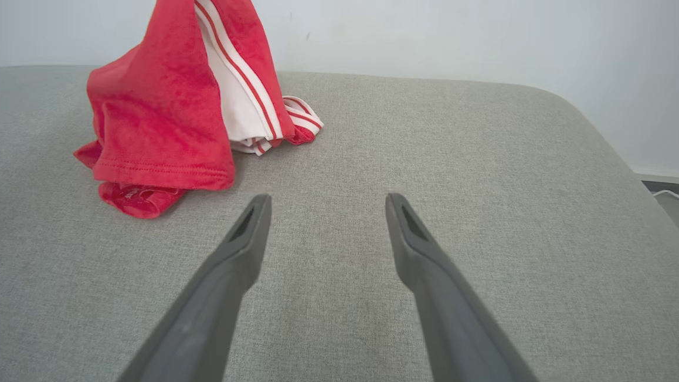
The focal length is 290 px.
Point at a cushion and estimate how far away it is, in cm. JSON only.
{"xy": [462, 148], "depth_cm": 30.7}
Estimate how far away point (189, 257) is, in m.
0.214
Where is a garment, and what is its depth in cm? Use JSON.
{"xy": [156, 119], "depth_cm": 22.5}
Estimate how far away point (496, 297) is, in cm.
20.5
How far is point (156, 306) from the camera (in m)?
0.194
